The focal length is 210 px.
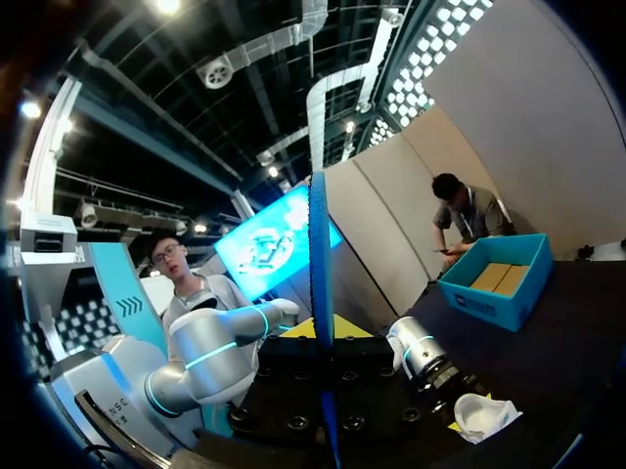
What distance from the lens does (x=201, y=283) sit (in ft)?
2.85

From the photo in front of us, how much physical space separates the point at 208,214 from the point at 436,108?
22.965ft

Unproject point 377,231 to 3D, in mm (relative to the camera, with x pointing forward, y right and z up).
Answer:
(2129, 527, 97)

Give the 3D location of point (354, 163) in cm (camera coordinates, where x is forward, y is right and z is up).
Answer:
(222.0, 31.4, 87.3)

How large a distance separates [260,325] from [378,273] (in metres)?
1.69

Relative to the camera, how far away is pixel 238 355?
1.041ft

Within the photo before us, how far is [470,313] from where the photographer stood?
57.0 centimetres

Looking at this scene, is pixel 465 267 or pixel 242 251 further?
pixel 242 251

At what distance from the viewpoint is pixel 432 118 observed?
5.741 feet

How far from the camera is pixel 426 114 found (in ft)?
5.85

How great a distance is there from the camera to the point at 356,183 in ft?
7.11

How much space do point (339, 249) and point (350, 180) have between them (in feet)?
2.52

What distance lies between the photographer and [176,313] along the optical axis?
29.09 inches

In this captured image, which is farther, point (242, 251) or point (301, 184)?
point (301, 184)

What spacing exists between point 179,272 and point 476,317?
1.24 m

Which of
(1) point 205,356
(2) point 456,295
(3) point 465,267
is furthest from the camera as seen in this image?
(3) point 465,267

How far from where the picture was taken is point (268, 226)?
1801 millimetres

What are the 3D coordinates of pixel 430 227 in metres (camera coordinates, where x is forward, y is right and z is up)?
(2.262, 1.251, 0.159)

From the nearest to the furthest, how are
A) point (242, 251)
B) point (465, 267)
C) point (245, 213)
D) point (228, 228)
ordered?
point (465, 267) → point (242, 251) → point (245, 213) → point (228, 228)

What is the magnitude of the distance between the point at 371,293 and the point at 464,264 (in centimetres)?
133.6

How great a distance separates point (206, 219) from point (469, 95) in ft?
24.22

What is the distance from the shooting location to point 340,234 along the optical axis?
1942mm

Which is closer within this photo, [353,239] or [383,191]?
[353,239]
